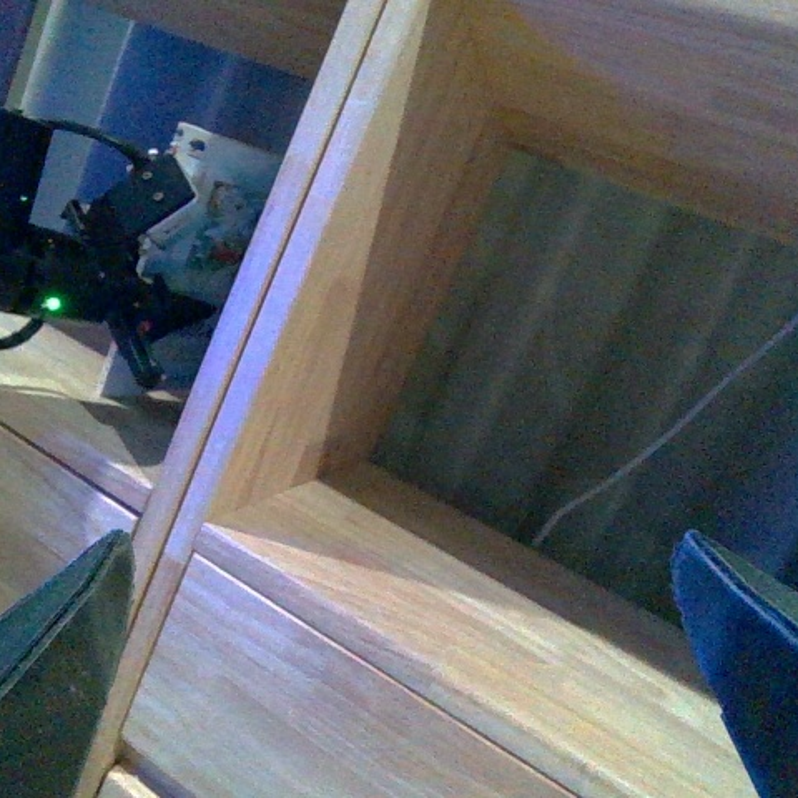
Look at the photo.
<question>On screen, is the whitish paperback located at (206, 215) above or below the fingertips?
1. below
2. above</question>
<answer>2.</answer>
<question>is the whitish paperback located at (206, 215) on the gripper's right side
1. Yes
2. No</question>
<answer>2.</answer>
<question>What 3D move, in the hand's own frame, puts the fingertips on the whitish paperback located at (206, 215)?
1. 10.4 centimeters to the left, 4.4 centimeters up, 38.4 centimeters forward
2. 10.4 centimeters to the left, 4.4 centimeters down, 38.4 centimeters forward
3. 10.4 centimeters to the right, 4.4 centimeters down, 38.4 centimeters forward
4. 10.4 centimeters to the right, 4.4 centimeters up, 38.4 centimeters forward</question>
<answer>2.</answer>
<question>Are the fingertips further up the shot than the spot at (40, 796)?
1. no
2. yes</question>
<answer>2.</answer>
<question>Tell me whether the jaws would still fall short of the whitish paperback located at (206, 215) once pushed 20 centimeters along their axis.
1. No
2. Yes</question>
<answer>2.</answer>
